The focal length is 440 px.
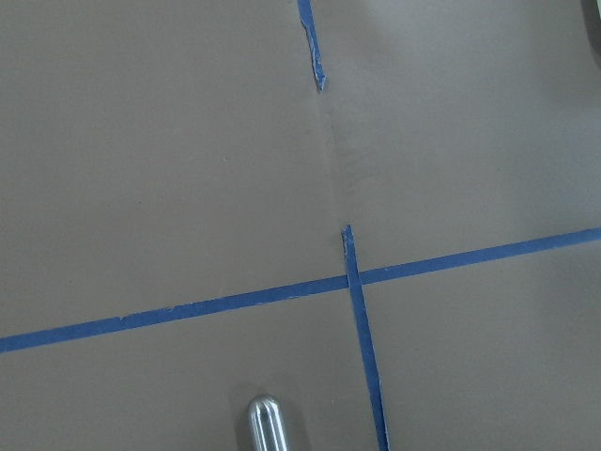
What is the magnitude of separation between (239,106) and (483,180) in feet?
0.652

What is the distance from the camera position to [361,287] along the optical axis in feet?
1.066

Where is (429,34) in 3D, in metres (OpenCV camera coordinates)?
(0.104, -0.157, 0.354)

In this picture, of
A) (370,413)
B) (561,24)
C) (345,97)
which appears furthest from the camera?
(561,24)

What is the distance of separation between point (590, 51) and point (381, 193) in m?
0.230

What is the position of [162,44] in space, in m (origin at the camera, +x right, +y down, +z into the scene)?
(-0.102, -0.135, 0.322)

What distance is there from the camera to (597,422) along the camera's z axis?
340 millimetres

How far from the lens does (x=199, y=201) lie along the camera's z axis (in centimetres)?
31.5

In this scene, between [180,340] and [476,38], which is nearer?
[180,340]

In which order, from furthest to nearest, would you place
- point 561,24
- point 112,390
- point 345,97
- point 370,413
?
point 561,24 > point 345,97 > point 370,413 > point 112,390

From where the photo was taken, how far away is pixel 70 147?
30.6cm

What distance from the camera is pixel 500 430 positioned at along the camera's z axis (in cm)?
32.8

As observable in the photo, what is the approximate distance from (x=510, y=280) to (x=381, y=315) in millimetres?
108

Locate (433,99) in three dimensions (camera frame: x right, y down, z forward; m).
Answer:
(0.106, -0.103, 0.349)

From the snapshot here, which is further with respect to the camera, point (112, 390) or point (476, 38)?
point (476, 38)

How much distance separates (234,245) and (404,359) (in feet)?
0.495

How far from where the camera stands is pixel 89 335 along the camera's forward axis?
295 millimetres

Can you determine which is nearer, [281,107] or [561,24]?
[281,107]

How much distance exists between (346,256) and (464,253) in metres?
0.094

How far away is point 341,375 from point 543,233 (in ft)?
0.647

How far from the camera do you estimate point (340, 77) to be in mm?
339

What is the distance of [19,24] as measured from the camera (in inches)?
12.18

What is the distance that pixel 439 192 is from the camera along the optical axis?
34.1 centimetres
